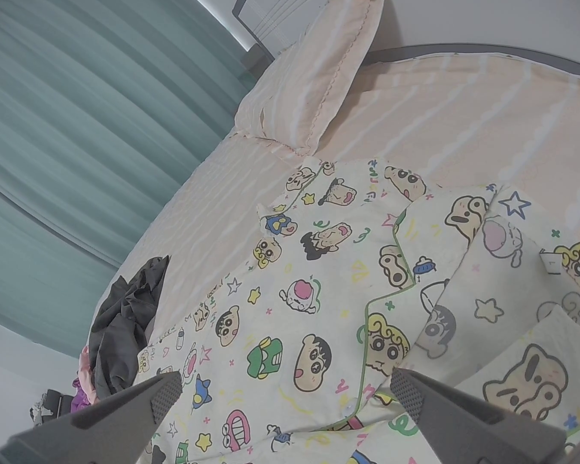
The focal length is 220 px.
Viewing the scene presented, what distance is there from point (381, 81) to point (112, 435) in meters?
0.60

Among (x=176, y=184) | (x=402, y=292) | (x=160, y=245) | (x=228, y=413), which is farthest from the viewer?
(x=176, y=184)

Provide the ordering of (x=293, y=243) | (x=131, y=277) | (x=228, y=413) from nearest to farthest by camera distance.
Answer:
(x=228, y=413), (x=293, y=243), (x=131, y=277)

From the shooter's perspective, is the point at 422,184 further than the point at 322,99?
No

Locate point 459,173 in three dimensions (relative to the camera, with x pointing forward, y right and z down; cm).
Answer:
(20.7, 18.2, -6.8)

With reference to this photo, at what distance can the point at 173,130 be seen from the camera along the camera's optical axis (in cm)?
127.0

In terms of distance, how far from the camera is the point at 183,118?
1.27 meters

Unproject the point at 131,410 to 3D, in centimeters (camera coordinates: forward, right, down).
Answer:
(4.4, -4.8, 5.2)

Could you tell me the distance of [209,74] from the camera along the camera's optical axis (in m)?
1.23

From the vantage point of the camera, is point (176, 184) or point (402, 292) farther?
point (176, 184)

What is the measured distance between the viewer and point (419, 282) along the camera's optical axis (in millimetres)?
164

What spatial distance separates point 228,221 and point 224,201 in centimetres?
11.2

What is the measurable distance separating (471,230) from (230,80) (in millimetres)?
1608

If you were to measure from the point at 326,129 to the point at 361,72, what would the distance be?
23.1 centimetres

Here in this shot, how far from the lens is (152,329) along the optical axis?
0.42 meters

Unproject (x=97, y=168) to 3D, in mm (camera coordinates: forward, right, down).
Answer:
(1138, -1225, -457)

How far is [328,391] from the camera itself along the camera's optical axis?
151mm

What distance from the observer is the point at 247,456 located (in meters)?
0.14

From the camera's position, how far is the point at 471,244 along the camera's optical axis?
0.506 feet

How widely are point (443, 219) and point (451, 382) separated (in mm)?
130

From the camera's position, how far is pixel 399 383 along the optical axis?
7.4 centimetres

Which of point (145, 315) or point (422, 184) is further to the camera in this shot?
point (145, 315)

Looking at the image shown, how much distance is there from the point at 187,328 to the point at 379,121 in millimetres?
475
